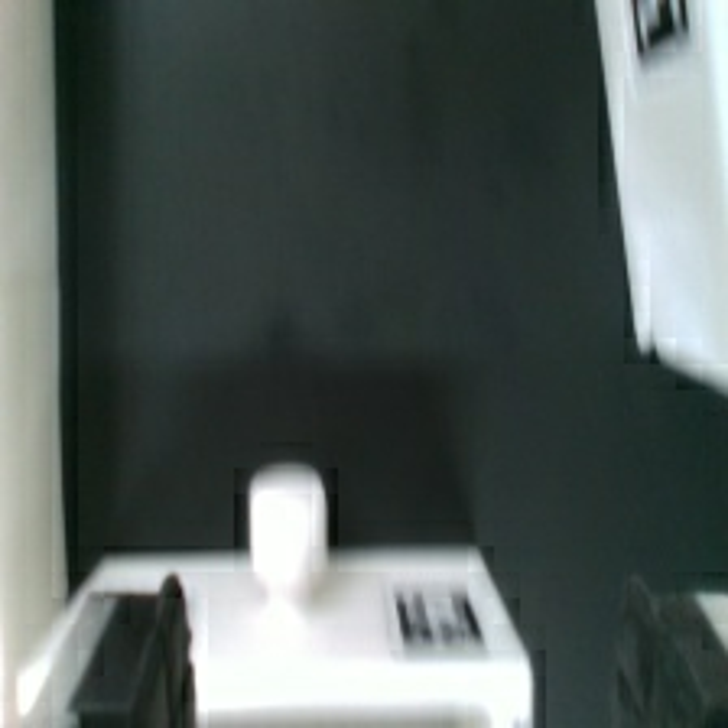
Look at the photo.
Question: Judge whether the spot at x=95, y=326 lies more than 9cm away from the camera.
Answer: Yes

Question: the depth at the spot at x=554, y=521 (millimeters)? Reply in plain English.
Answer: The camera is separated from the spot at x=554, y=521 by 157mm.

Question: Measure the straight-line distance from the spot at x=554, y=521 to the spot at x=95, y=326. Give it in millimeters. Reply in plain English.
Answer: Taking depth into account, the spot at x=554, y=521 and the spot at x=95, y=326 are 138mm apart.

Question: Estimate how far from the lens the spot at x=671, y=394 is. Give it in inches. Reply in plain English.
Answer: The estimated depth of the spot at x=671, y=394 from the camera is 6.1in.

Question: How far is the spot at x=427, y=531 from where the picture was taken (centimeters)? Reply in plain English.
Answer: The spot at x=427, y=531 has a depth from the camera of 15.5cm.

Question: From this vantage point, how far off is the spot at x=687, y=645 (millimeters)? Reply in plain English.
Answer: The range from the camera to the spot at x=687, y=645 is 72mm.

